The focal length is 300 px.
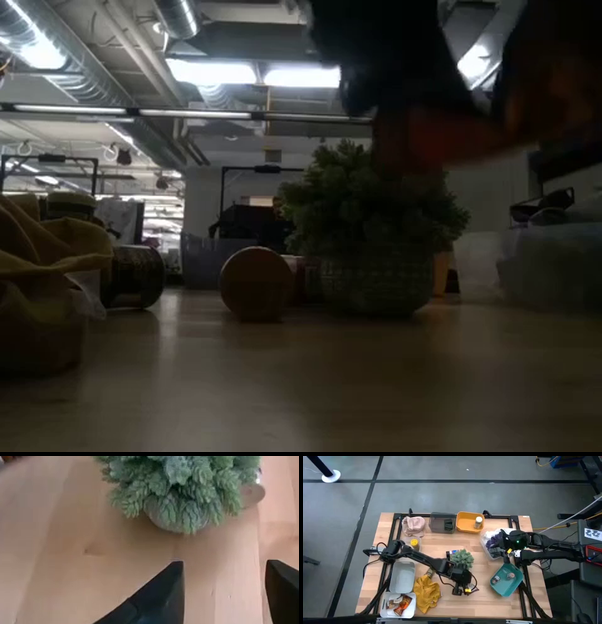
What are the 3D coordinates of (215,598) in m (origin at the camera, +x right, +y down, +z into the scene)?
(0.066, 0.058, 0.293)

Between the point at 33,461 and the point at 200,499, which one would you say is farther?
the point at 33,461

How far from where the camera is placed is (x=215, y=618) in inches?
11.18

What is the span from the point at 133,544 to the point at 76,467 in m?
0.138

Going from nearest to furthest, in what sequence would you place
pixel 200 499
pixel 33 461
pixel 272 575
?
pixel 272 575, pixel 200 499, pixel 33 461

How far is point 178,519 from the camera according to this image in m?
0.260

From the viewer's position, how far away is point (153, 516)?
0.996 ft

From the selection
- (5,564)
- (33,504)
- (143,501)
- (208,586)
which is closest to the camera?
(143,501)

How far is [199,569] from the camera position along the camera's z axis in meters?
0.310

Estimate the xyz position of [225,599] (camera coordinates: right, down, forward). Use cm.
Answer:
(7.5, 5.9, 29.2)

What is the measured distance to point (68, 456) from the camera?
1.326 feet

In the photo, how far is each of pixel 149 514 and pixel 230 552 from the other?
9.6 cm

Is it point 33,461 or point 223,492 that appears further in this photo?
point 33,461

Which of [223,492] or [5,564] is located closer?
[223,492]

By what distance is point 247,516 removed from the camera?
0.334 meters

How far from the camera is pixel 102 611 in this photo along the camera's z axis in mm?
300

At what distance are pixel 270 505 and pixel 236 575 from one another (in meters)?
0.101

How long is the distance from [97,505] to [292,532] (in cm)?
22.6

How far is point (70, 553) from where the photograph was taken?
0.335 metres

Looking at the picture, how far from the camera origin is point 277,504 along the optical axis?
0.337 metres

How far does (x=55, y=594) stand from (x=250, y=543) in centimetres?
20.7

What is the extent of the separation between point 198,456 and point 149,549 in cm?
12.5

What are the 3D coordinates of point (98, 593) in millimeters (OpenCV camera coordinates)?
(-49, 52, 310)
